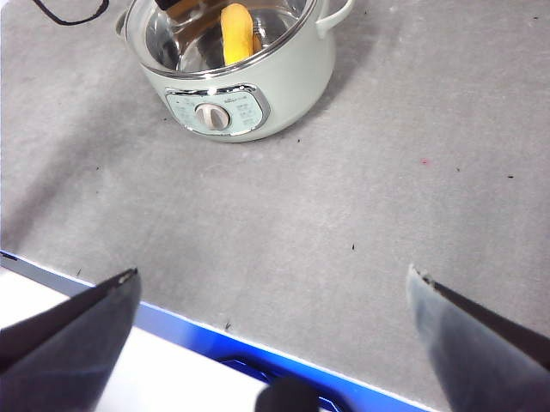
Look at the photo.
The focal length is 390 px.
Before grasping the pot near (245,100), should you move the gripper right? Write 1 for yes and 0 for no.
0
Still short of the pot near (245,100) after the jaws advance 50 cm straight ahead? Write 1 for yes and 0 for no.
0
